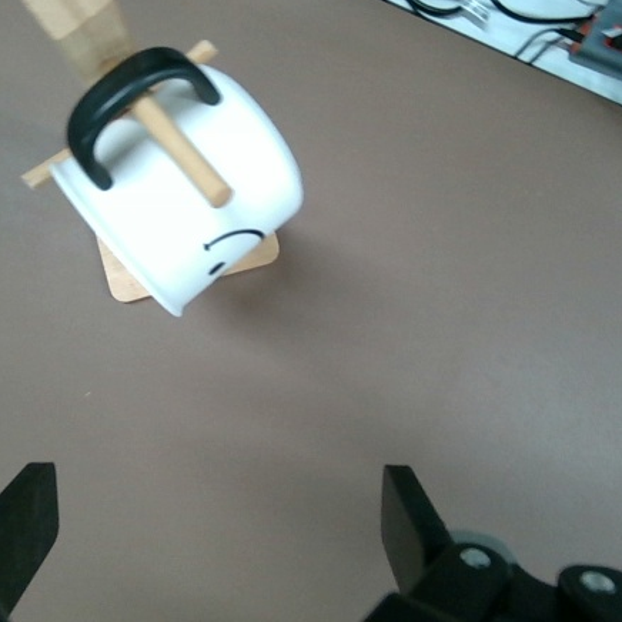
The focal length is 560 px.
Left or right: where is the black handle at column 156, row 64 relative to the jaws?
left
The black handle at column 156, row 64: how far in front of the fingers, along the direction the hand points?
5.2 centimeters
